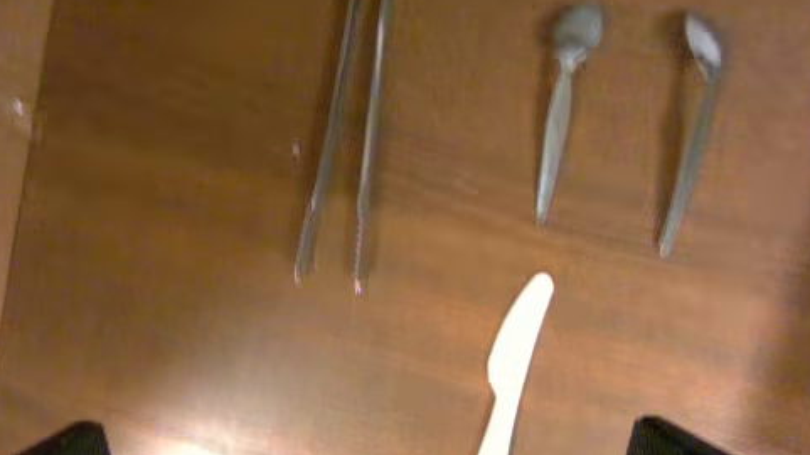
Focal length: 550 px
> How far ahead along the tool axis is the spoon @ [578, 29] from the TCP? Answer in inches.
11.1 in.
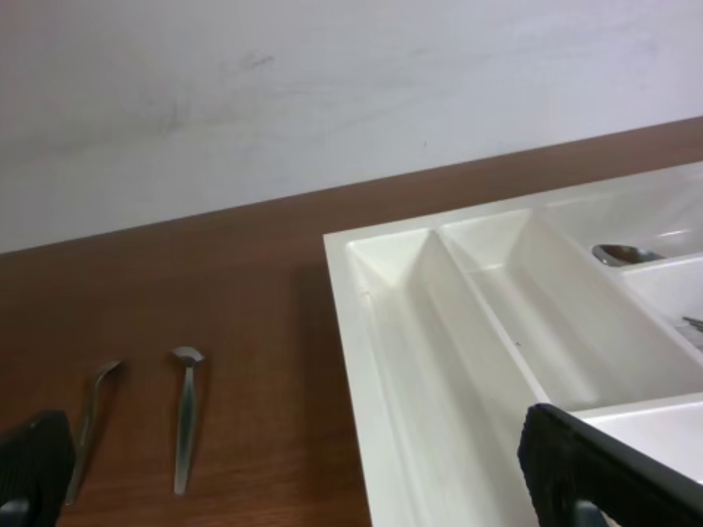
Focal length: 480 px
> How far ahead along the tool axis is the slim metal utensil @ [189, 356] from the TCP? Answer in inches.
9.7 in.
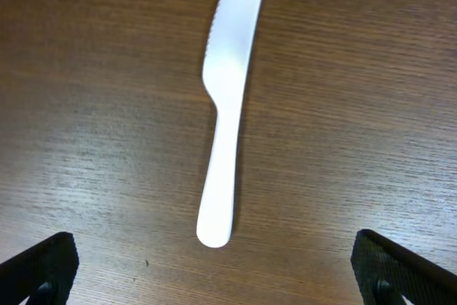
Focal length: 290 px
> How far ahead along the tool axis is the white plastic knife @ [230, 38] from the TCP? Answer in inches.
3.1 in.
